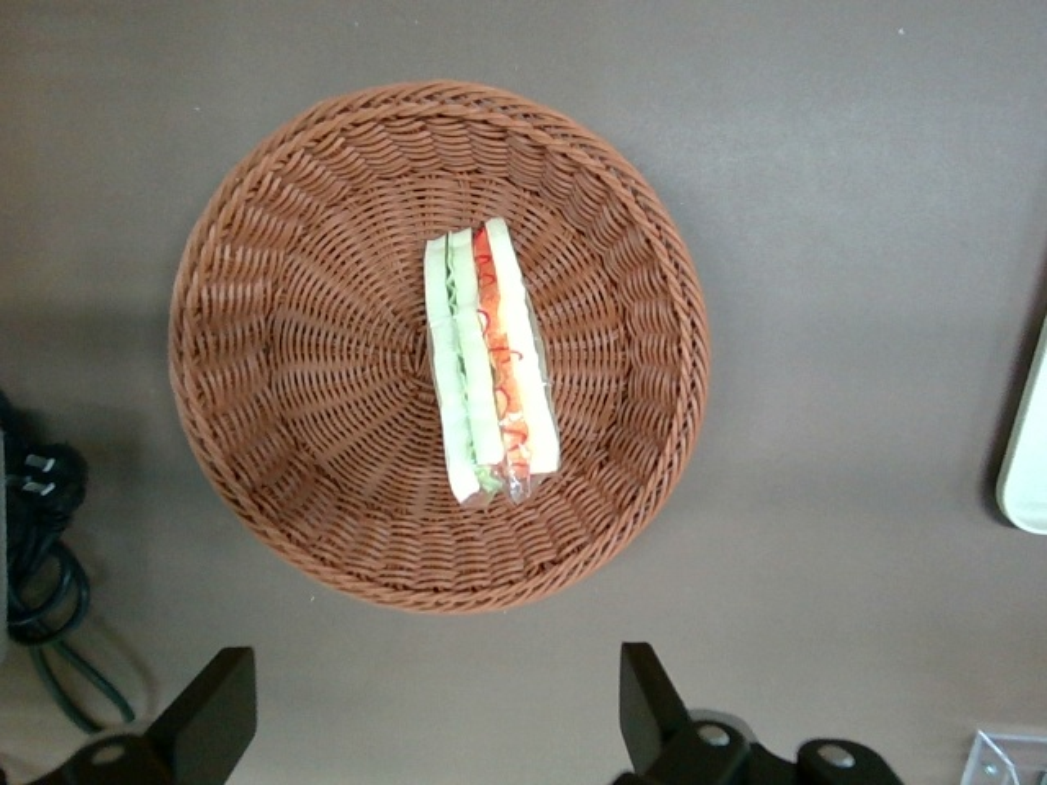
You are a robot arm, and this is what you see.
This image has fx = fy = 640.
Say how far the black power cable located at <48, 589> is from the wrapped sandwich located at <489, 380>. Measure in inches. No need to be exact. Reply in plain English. I'd say 14 inches.
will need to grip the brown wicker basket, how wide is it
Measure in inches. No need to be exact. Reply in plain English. 11 inches or so.
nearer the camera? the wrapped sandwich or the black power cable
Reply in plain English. The wrapped sandwich is closer.
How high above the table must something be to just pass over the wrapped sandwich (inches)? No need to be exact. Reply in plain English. It reaches 5 inches.
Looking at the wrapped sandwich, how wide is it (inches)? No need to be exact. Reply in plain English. 2 inches or so.
